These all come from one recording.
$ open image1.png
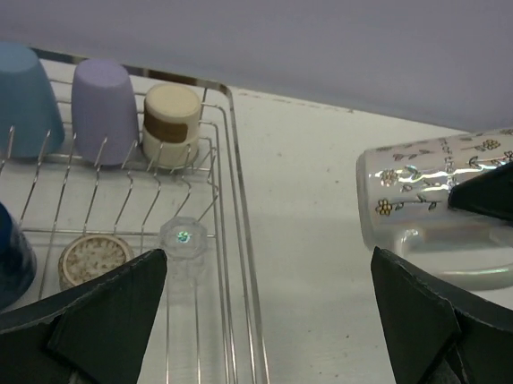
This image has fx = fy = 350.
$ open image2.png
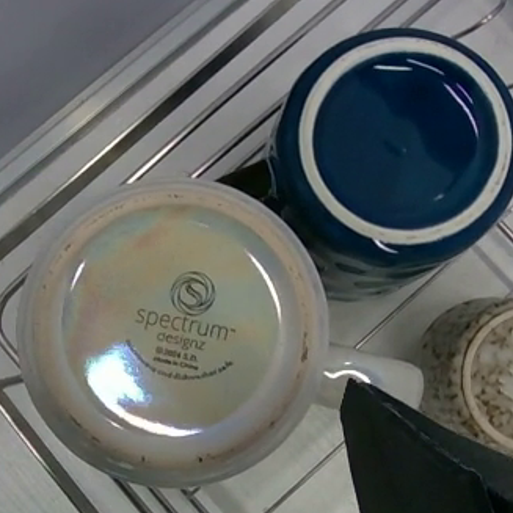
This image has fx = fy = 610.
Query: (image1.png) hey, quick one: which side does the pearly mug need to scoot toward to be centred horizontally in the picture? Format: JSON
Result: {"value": "left"}
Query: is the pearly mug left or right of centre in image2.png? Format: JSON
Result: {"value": "left"}
